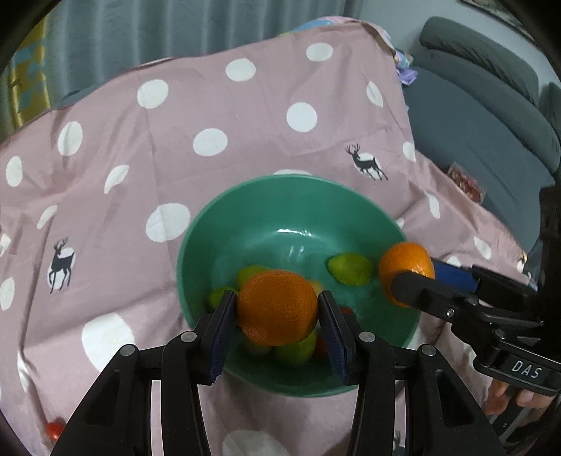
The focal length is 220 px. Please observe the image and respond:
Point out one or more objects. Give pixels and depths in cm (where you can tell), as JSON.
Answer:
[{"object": "small red tomato", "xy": [53, 430]}, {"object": "pink cloth", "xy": [245, 133], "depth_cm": 39.8}, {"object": "grey sofa", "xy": [473, 116]}, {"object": "green bowl", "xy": [281, 218], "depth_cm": 25.2}]

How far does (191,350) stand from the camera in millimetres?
68

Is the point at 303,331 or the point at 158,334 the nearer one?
the point at 303,331

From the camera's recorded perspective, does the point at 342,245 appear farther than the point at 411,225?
No

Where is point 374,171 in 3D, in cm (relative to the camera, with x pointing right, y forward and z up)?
(20.5, 41.5, 14.6)

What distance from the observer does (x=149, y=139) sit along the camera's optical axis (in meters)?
0.339

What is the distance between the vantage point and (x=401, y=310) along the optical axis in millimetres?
162

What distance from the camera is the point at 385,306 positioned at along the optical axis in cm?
19.2

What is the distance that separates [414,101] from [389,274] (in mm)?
664

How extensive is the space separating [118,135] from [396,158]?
60.9 cm

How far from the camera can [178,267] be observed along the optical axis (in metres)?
0.145

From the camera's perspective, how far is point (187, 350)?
0.218 ft

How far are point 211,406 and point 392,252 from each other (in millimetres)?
178

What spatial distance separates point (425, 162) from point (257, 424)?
62.7 cm

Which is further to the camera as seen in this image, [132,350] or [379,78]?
[379,78]

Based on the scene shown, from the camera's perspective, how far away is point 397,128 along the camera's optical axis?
43.4cm

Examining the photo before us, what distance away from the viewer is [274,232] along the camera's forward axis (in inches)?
10.07

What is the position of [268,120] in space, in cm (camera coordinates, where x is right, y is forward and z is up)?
(-2.2, 40.5, 25.1)
